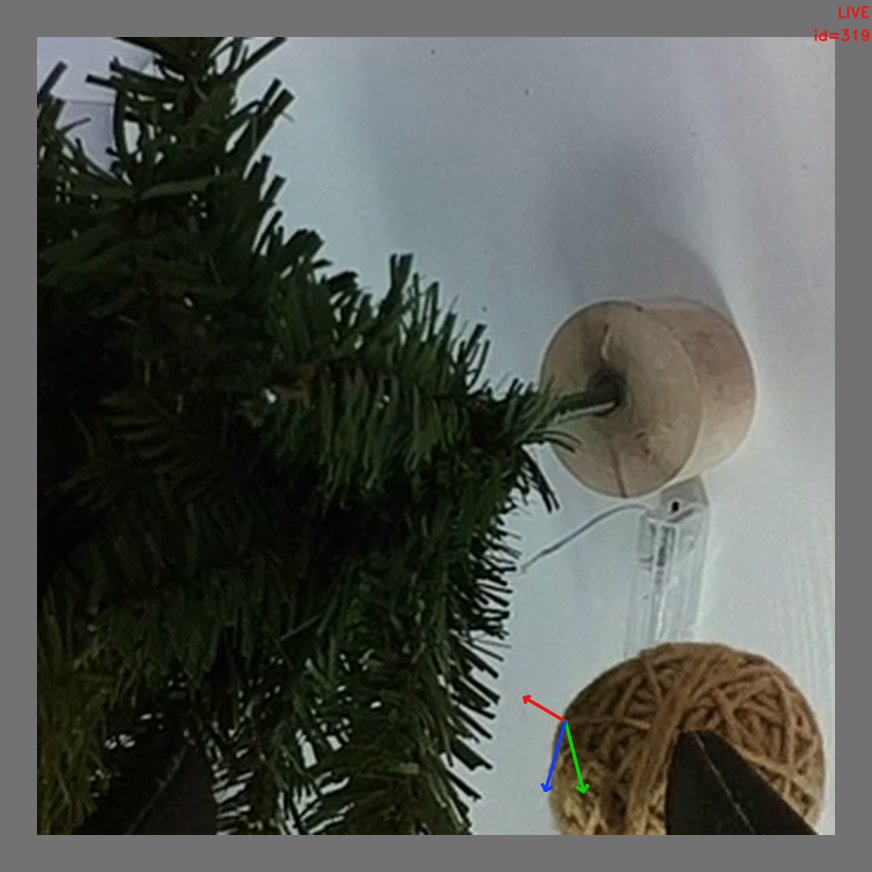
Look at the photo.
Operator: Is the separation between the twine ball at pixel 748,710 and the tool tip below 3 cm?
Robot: No
